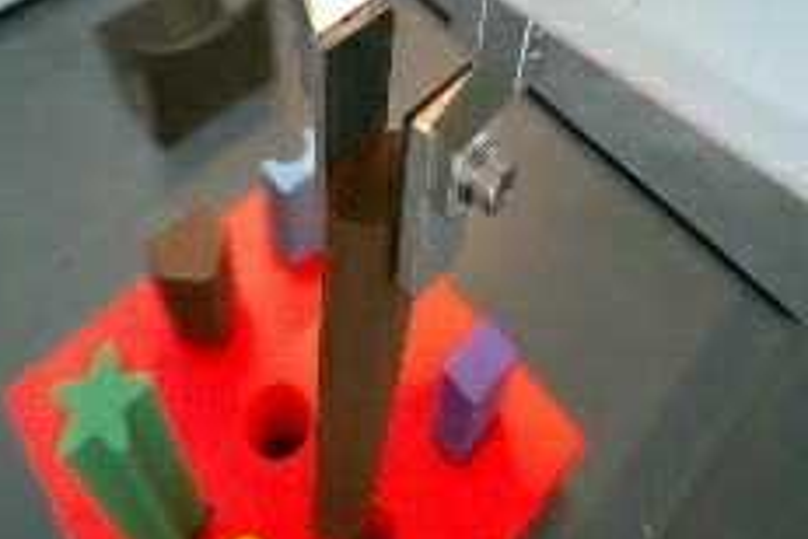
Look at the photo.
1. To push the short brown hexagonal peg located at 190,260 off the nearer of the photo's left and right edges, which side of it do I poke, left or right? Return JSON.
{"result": "right"}
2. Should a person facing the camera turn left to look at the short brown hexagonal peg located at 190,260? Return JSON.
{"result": "no"}
